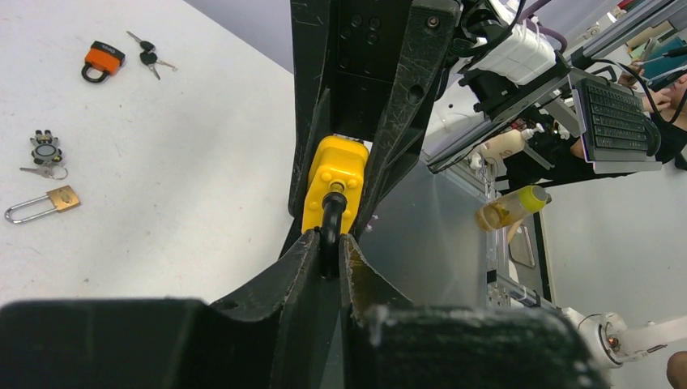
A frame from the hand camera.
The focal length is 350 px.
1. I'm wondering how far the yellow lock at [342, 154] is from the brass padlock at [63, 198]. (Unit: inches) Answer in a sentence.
The brass padlock at [63, 198] and the yellow lock at [342, 154] are 18.2 inches apart.
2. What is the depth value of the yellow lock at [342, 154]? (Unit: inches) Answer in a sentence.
Measured from the camera, the yellow lock at [342, 154] is 7.0 inches away.
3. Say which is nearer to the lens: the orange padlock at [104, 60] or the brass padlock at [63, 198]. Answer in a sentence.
Of the orange padlock at [104, 60] and the brass padlock at [63, 198], the one in front from the camera's view is the brass padlock.
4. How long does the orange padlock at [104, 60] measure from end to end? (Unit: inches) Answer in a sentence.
The length of the orange padlock at [104, 60] is about 2.7 inches.
